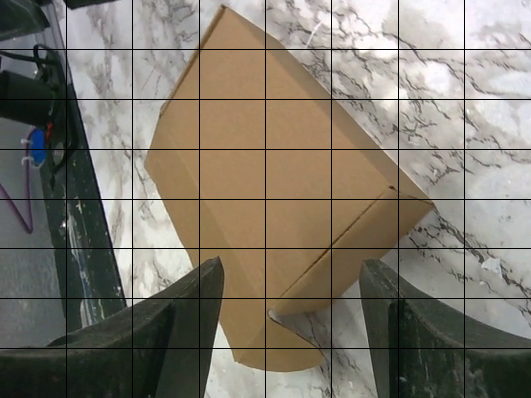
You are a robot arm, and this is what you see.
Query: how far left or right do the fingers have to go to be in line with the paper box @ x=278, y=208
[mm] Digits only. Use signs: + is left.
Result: 8
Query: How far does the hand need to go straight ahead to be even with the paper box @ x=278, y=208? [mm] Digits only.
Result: 51
